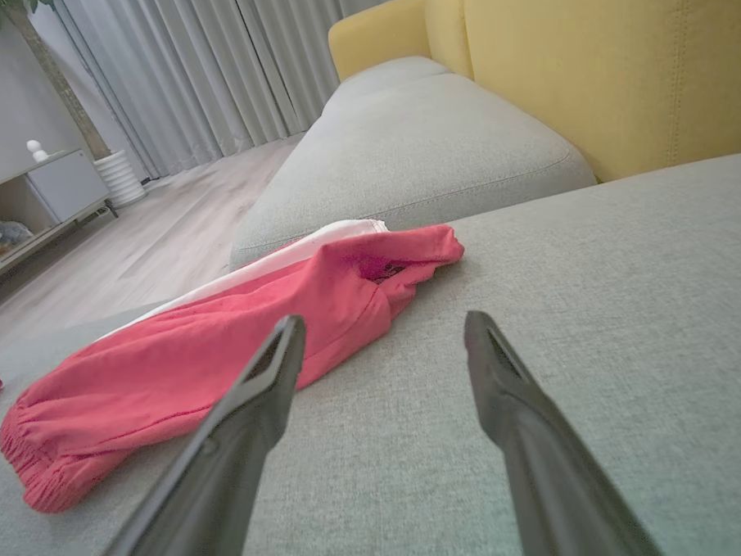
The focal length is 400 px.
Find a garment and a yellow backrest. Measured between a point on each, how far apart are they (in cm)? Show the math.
Garment: at (129, 393), depth ≈ 22.6 cm
Yellow backrest: at (679, 63), depth ≈ 41.6 cm
Gap across the image ≈ 55.1 cm
Depth gap = 41.6 − 22.6 = 19.0 cm
Total distance = √(gap across the image² + depth gap²) = √(55.1² + 19.0²) = 58.3 cm
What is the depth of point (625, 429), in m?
0.159
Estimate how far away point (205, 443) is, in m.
0.069
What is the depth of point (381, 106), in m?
1.072
